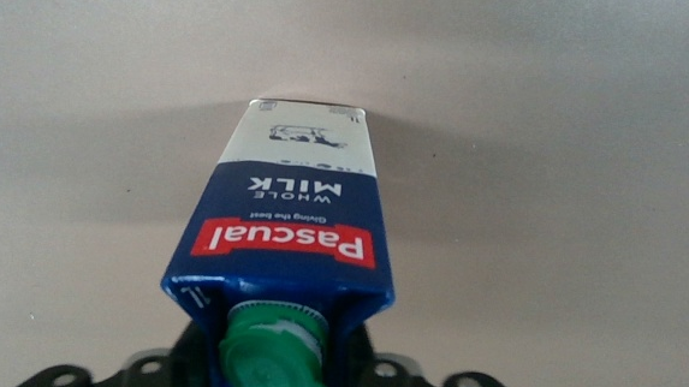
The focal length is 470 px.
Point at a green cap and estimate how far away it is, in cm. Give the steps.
Location: (274, 343)
Endpoints: (222, 370), (322, 362)
Size in pixels = sqrt((322 - 222)^2 + (370 - 362)^2) = 100 px
Actual size: about 2.8 cm
Depth = focal length * actual size / size in pixels = 470 * 2.8 / 100 = 13.2 cm
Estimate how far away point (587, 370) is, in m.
0.388
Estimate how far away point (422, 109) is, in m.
0.301
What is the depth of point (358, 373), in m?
0.122
